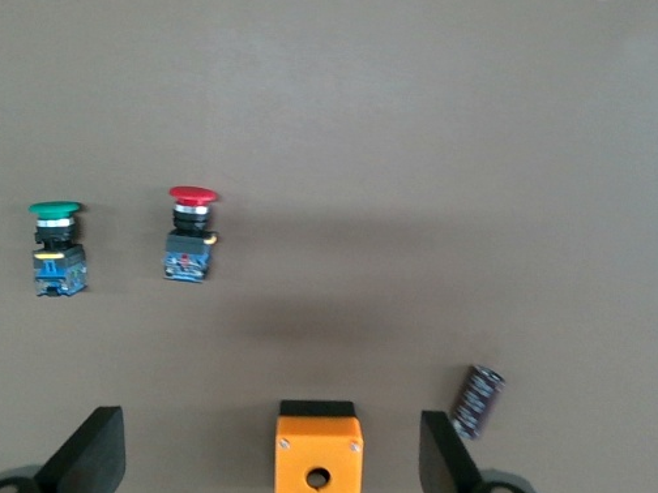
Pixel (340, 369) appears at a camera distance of 18.9 in.
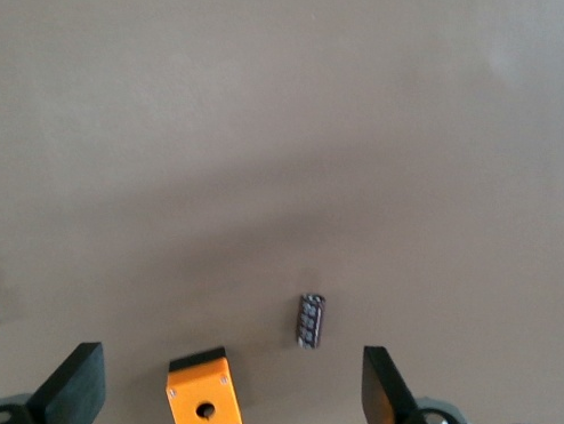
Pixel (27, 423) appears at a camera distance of 4.2 in.
